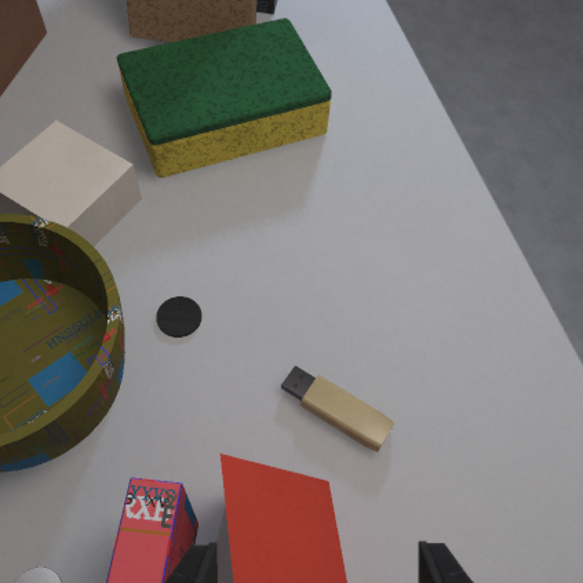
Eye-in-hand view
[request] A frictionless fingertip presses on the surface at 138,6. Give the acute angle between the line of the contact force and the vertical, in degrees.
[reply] 75°
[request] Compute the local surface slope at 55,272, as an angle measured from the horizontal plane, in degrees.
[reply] 80°
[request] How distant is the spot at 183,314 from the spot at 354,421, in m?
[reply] 0.099 meters
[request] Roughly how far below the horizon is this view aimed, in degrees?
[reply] 60°
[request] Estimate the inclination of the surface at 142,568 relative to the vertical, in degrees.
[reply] 90°
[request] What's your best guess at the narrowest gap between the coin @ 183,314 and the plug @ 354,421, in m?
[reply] 0.051 meters
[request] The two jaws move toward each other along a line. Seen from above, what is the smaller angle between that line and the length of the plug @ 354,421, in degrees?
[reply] 33°
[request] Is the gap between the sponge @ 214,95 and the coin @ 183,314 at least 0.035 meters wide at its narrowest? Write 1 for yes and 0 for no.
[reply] 1
